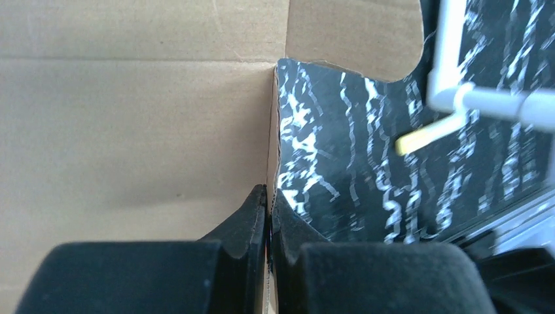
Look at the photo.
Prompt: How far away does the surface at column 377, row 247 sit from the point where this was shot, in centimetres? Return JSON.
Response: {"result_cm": 3.3}

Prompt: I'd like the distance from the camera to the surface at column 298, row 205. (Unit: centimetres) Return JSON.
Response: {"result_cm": 34.7}

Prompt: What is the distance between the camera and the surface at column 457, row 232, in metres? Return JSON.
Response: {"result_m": 0.491}

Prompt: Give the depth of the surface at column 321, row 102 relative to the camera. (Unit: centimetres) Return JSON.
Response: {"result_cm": 31.6}

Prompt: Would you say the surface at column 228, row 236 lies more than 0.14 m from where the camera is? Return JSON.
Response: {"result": false}

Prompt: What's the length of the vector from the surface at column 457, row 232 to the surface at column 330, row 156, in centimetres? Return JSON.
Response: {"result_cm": 32.3}

